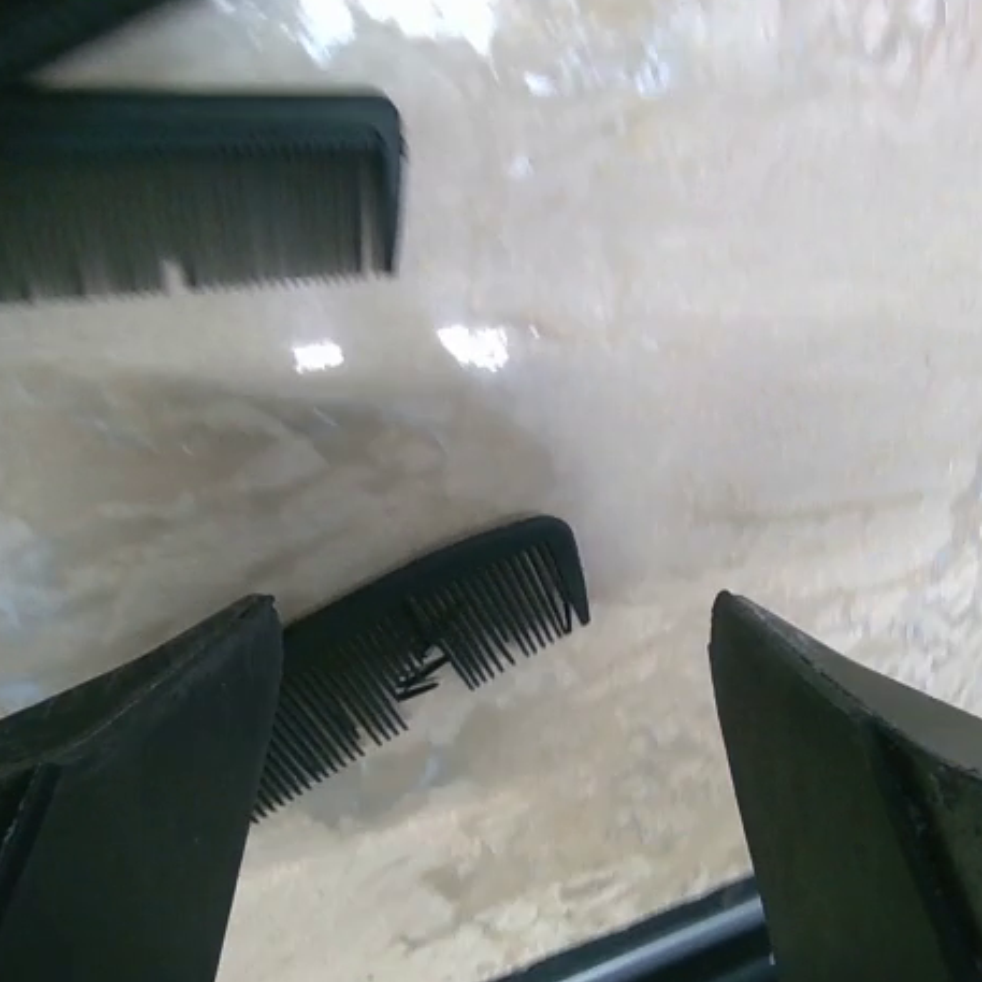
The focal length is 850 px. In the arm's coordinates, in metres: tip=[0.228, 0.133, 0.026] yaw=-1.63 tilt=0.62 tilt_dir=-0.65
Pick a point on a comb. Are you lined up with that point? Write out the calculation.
Comb: pixel (443, 626)
Going straight down, the gripper lands at: (460, 573)
Gap right in the picture ≈ -0.003 m
Gap up in the picture ≈ -0.011 m
Picture right, in the arm's axes = (cos(yaw), sin(yaw)) = (cos(-1.63), sin(-1.63)) = (-0.059, -0.998)
Picture up, in the arm's axes = (-sin(yaw), cos(yaw)) = (0.998, -0.059)
Move = gap right · picture right + gap up · picture up = -0.003 · (-0.059, -0.998) + (-0.011) · (0.998, -0.059) = (-0.011, 0.004) m
New position = tip + move = (0.228, 0.133) + (-0.011, 0.004) = (0.217, 0.137) m
Distance to move = √((-0.011)² + 0.004²) = 0.012 m
Lined up (within 0.02 m)? 0.012 < 0.02, so yes
